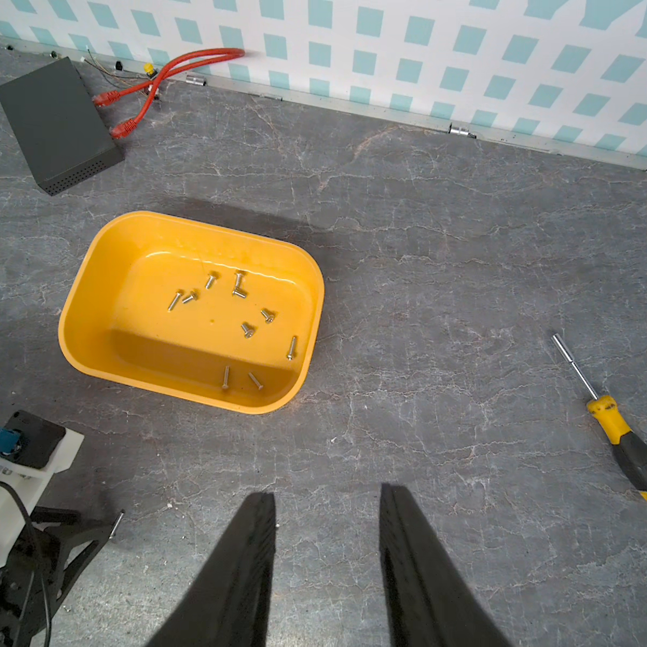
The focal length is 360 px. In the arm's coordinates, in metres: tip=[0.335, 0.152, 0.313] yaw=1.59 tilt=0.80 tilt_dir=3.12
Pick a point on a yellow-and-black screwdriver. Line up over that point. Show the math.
Yellow-and-black screwdriver: pixel (635, 456)
Spot straight below the gripper: (318, 468)
Gap right in the image ~ 0.320 m
Gap up in the image ~ 0.012 m
Image right, in the arm's axes = (cos(yaw), sin(yaw)) = (cos(1.59), sin(1.59)) = (-0.019, 1.000)
Image up, in the arm's axes = (-sin(yaw), cos(yaw)) = (-1.000, -0.019)
Move = gap right * image right + gap up * image up = 0.320 * (-0.019, 1.000) + 0.012 * (-1.000, -0.019) = (-0.018, 0.320) m
Goal = tip + move = (0.335, 0.152) + (-0.018, 0.320) = (0.317, 0.472) m
Length of the move = sqrt((-0.018)**2 + 0.320**2) = 0.321 m
Already lined up (within 0.02 m)? 0.321 >= 0.02, so no
